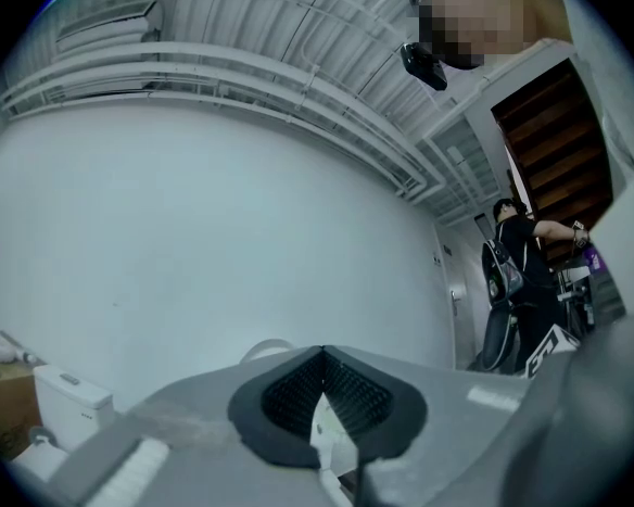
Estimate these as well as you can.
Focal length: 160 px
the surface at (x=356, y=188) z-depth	138 centimetres
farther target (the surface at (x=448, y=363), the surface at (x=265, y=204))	the surface at (x=448, y=363)
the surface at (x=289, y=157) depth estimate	112 centimetres
